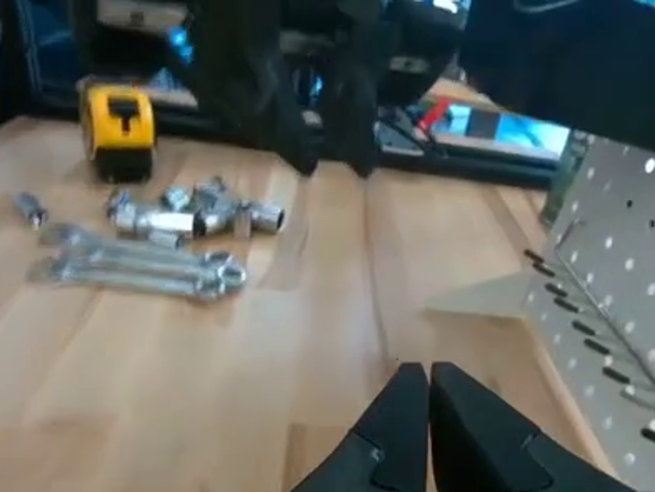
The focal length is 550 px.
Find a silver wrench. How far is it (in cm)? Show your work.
Pixel: (67, 272)
Endpoints: (31, 267), (223, 290)
Apparent size = √((223 - 31)² + (290 - 267)²) = 193 px
Physical size ≈ 12.9 cm
Distance from the camera = focal length · physical size / apparent size = 550 · 12.9 / 193 = 36.8 cm
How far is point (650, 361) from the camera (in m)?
0.28
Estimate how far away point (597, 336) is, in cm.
32.7
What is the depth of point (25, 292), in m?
0.34
